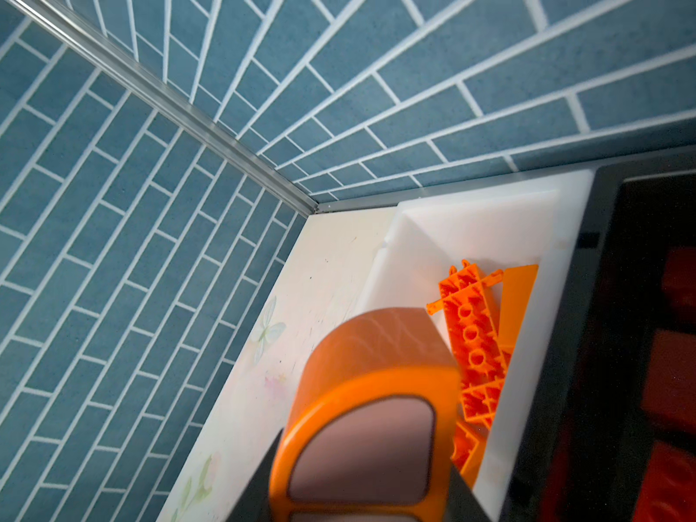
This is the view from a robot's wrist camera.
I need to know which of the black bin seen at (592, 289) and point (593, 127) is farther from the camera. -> Point (593, 127).
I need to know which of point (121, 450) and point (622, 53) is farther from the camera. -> Point (121, 450).
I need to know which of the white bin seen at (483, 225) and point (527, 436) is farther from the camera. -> The white bin seen at (483, 225).
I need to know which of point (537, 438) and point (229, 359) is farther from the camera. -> Point (229, 359).
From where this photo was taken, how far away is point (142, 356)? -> 19.7 in.
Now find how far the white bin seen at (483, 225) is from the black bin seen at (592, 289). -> 3.0 in.
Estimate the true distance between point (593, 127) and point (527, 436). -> 8.1 in.
